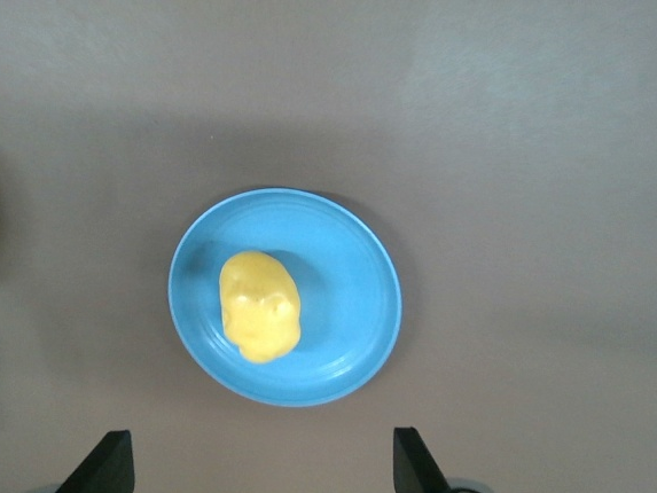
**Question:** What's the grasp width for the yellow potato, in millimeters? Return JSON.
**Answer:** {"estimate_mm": 63}

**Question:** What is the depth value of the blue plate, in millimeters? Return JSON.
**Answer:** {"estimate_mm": 373}

